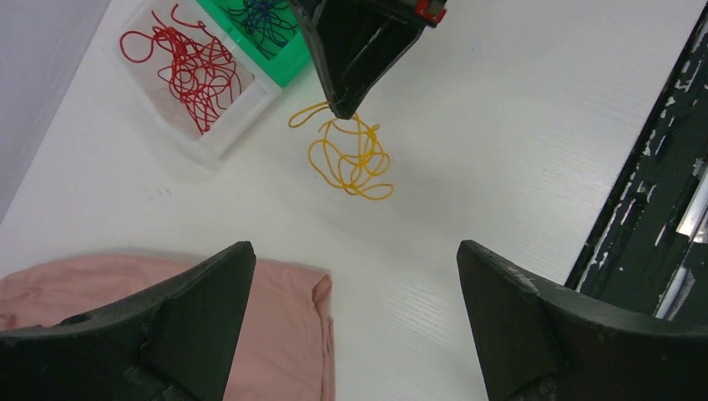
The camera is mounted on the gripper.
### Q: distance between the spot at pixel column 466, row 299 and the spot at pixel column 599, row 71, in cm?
Going straight from the spot at pixel column 466, row 299 to the spot at pixel column 599, row 71 covers 31.9 cm.

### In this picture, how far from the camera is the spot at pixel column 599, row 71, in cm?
The spot at pixel column 599, row 71 appears at a camera distance of 33.9 cm.

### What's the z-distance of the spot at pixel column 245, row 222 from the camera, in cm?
The estimated depth of the spot at pixel column 245, row 222 from the camera is 42.2 cm.

